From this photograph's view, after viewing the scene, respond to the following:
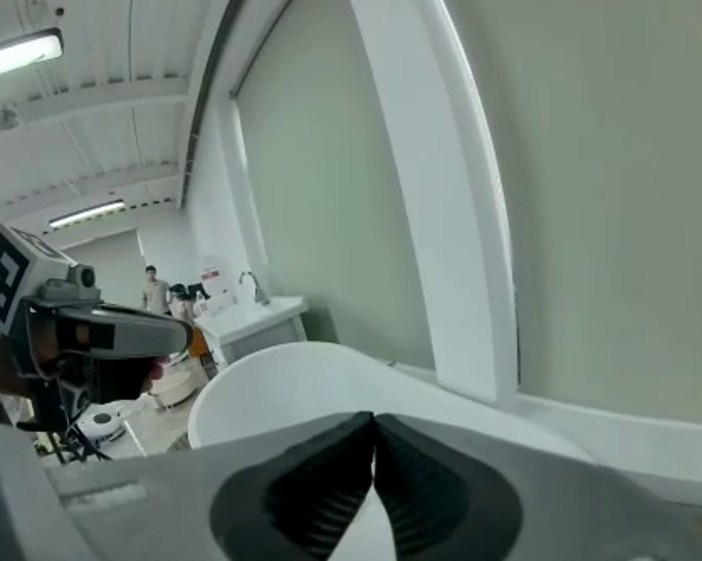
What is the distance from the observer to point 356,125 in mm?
976

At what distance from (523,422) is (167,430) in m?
2.55

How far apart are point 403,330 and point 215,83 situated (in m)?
2.49

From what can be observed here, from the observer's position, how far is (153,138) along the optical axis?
2.57m

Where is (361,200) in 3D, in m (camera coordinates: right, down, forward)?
(0.045, -0.346, 1.075)

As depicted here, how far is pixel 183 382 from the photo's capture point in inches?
88.18

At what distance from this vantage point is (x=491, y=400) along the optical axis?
647mm

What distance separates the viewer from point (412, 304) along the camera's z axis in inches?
39.99

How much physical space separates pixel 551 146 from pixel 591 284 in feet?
1.24

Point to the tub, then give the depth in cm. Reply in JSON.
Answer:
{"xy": [277, 370], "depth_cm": 112.3}

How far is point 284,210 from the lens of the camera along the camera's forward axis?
5.395 feet

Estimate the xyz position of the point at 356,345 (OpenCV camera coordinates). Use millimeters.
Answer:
(32, 366, 1408)

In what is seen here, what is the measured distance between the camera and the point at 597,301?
19.75 inches

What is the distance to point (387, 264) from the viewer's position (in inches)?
42.01

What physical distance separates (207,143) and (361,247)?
89.10 inches

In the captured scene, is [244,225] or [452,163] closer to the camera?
[452,163]

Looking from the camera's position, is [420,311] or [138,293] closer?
[420,311]
